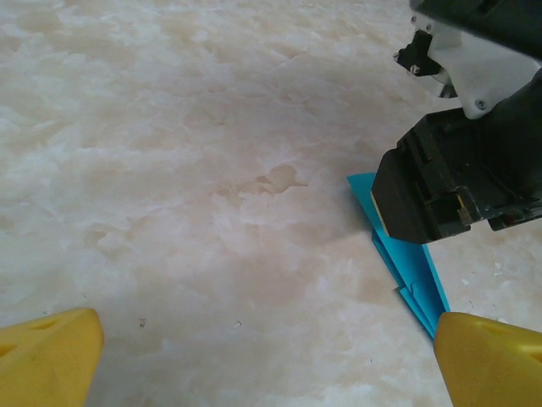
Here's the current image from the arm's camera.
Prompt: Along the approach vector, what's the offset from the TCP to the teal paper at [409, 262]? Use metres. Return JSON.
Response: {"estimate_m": 0.151}

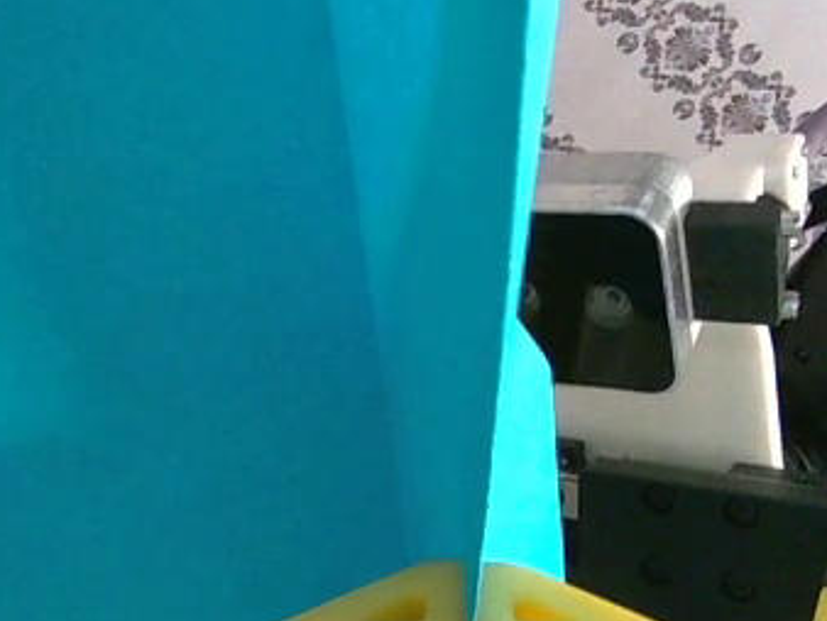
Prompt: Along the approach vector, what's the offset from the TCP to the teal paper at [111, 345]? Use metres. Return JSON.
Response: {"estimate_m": 0.053}

